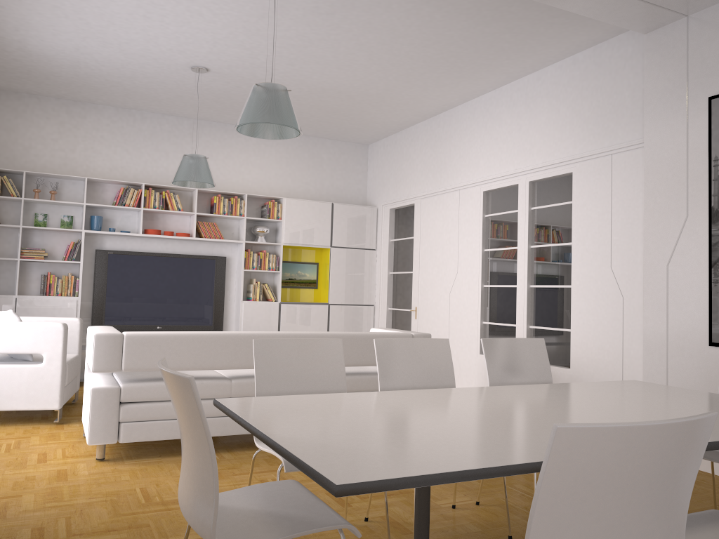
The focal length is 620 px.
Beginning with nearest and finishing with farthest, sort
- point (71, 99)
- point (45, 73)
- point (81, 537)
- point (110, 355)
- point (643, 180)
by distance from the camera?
point (81, 537), point (110, 355), point (643, 180), point (45, 73), point (71, 99)

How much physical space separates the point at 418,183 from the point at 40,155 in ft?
15.8

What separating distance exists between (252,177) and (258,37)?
3.34 metres

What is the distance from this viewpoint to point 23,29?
5.76 meters

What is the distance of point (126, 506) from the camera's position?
130 inches

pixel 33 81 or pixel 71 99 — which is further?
pixel 71 99

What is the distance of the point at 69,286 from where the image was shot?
7555mm

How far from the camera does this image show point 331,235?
9.03 m

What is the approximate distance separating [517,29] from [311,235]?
4.36 m

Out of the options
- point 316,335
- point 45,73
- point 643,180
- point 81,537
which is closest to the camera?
point 81,537

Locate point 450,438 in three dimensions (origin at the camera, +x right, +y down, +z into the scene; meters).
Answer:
(0.28, 0.57, 1.93)

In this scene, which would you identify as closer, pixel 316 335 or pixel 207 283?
pixel 316 335

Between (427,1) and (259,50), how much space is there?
1.88 m

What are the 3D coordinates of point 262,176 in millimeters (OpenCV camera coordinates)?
(-1396, -1156, 8999)

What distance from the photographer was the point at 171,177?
8.43 metres

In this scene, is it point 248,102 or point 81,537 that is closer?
point 81,537

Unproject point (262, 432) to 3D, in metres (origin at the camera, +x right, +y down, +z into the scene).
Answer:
(-0.30, 0.55, 1.93)

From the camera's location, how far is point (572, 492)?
1225 mm

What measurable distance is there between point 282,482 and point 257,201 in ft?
22.7

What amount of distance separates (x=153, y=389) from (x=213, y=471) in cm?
275

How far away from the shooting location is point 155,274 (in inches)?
320

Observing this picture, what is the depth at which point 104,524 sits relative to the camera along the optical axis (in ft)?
9.94

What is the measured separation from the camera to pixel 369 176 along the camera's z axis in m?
9.69
